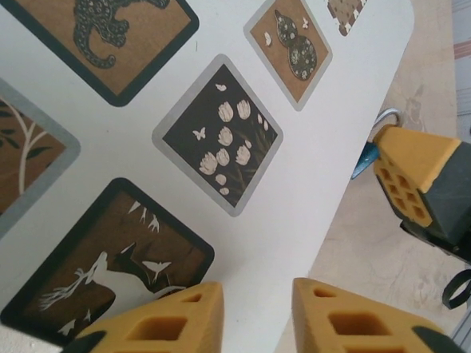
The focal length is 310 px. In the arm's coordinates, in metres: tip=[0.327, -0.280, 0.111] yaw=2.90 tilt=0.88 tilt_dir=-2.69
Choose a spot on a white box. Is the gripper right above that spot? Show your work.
White box: at (319, 190)
Spot straight below the gripper: (233, 285)
Gap right in the picture ≈ 0.044 m
Gap up in the picture ≈ 0.033 m
Picture right, in the arm's axes = (cos(yaw), sin(yaw)) = (cos(2.90), sin(2.90)) = (-0.971, 0.239)
Picture up, in the arm's axes = (-sin(yaw), cos(yaw)) = (-0.239, -0.971)
Move = gap right × picture right + gap up × picture up = 0.044 × (-0.971, 0.239) + 0.033 × (-0.239, -0.971) = (-0.051, -0.022) m
Target = tip + move = (0.327, -0.280) + (-0.051, -0.022) = (0.276, -0.302) m
Distance to move = √((-0.051)² + (-0.022)²) = 0.056 m
Lined up (within 0.02 m)? 0.056 ≥ 0.02, so no
